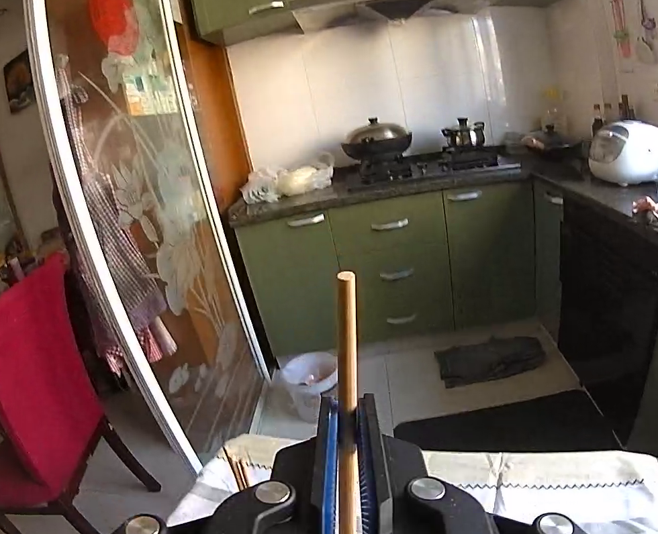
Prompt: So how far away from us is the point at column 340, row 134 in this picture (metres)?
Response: 2.10 m

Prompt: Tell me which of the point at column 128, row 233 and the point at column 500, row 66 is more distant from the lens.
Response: The point at column 500, row 66

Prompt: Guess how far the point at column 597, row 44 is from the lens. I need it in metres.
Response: 1.45 m

